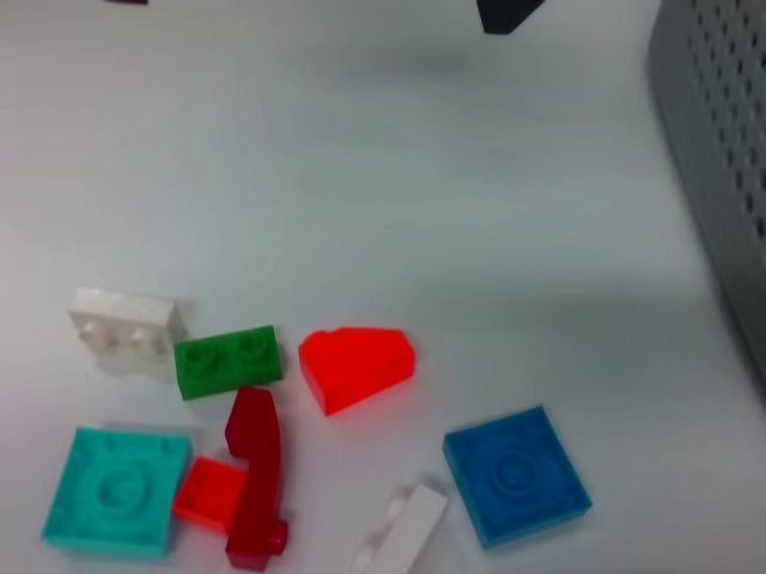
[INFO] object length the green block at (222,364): 0.030 metres
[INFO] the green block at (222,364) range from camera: 0.220 metres
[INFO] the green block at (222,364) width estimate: 0.017 metres
